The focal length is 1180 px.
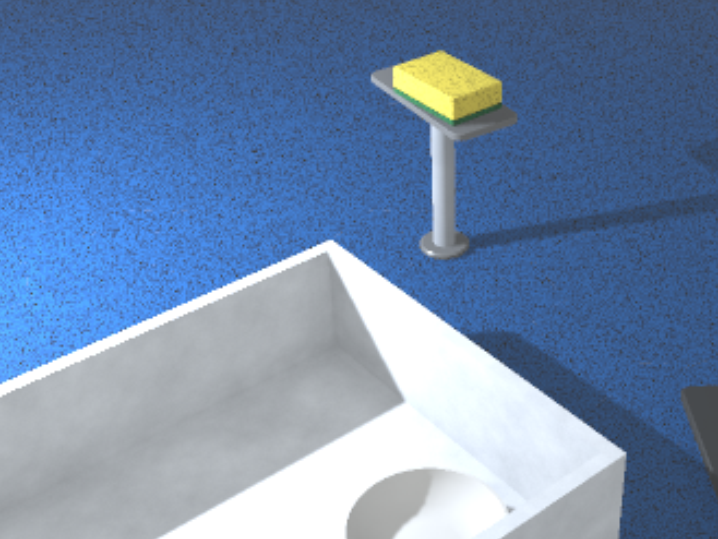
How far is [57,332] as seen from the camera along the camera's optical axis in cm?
128.2

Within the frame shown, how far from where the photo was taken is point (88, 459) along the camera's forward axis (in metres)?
1.103

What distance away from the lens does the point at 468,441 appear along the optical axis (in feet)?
3.545

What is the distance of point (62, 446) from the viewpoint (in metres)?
1.078

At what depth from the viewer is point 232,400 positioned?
1170 mm

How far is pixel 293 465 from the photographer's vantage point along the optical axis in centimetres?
109.0

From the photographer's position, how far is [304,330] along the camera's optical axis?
1196 millimetres

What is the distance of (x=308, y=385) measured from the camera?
1182 millimetres

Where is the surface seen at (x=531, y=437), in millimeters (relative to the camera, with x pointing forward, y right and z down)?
(988, 145, 142)

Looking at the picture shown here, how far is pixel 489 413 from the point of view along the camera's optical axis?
1029mm
